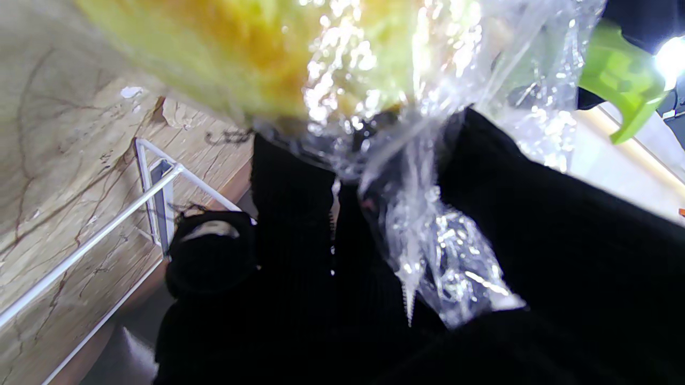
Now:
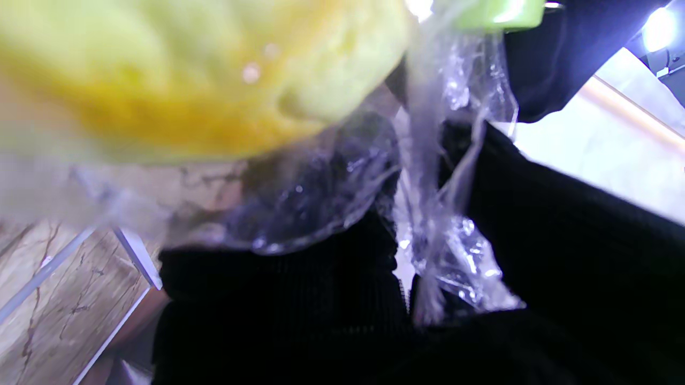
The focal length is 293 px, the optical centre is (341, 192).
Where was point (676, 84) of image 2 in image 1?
[679, 127]
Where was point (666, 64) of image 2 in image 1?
[673, 106]
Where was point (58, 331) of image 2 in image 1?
[80, 288]
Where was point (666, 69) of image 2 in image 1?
[672, 112]
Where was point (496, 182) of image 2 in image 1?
on the gripper
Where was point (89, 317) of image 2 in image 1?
[106, 280]
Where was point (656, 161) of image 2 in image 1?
[652, 200]
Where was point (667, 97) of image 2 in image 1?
[670, 139]
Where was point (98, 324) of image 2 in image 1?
[111, 288]
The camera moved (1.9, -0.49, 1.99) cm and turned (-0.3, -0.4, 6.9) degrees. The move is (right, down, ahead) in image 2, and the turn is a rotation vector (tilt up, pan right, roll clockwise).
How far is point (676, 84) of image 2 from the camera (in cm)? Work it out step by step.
Match in image 1: (679, 127)
Lens distortion: too large to triangulate
Estimated depth ≈ 212.8 cm
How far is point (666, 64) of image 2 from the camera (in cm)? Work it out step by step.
Match in image 1: (673, 106)
Lens distortion: too large to triangulate
Estimated depth ≈ 222.1 cm
